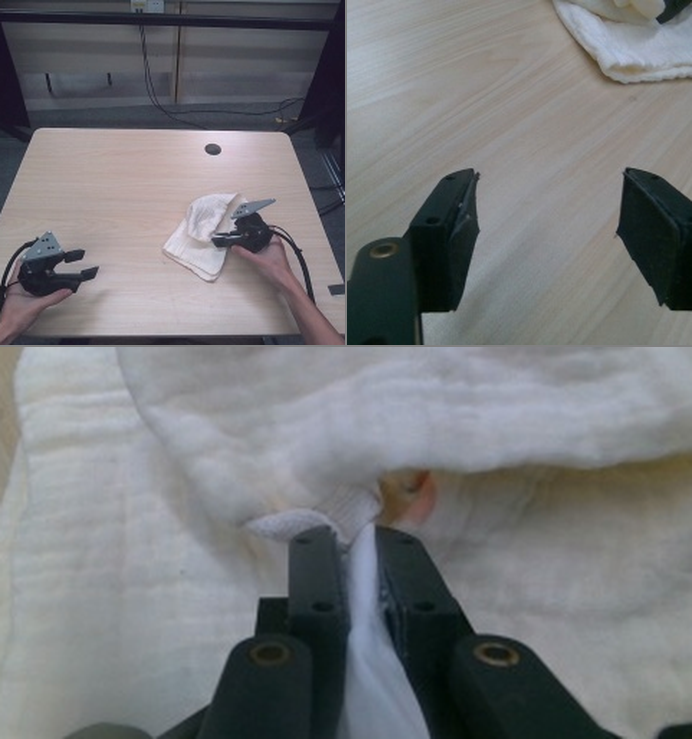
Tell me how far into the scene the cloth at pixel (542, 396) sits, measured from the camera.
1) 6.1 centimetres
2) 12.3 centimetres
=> 2) 12.3 centimetres
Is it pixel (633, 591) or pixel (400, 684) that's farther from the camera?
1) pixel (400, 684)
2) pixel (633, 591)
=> 2) pixel (633, 591)
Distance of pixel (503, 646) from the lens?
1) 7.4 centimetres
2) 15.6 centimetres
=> 1) 7.4 centimetres
